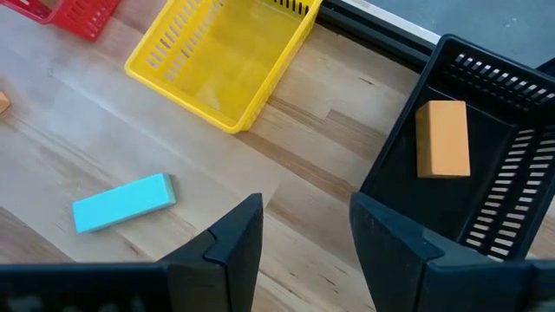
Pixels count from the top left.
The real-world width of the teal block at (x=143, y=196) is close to 1.2 inches.
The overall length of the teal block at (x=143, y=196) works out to 3.6 inches.
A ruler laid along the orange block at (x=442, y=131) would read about 2.4 inches.
